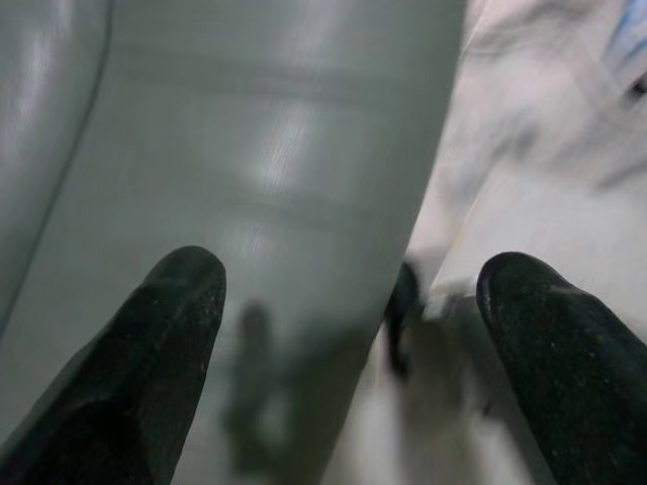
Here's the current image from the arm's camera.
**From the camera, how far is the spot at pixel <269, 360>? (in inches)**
About 8 inches from the camera.

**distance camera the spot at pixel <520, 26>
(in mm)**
That's 695 millimetres.

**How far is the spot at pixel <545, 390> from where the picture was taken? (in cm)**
About 7 centimetres from the camera.

